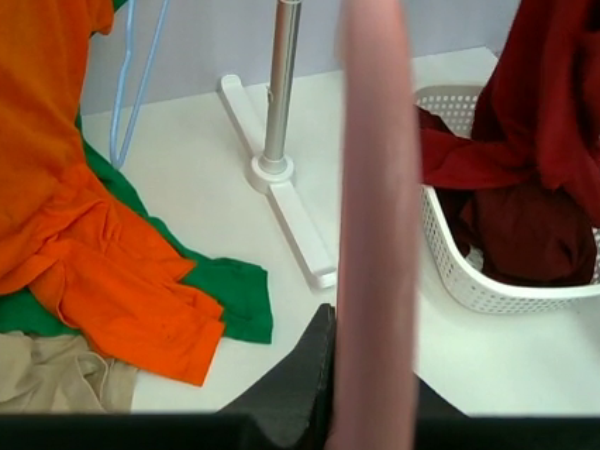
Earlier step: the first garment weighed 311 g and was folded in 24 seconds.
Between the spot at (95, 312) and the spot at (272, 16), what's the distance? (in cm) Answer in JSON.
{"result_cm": 45.9}
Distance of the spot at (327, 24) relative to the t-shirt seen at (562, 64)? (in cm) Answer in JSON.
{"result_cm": 41.5}
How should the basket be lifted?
By its rim, keeping it level
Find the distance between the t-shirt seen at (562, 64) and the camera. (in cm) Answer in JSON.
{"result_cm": 48.2}
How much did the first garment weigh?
The first garment weighed 311 g.
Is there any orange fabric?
Yes, on the left
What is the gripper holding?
It isn't clear that it holds anything, as a blurry pink bar blocks the view of its middle.
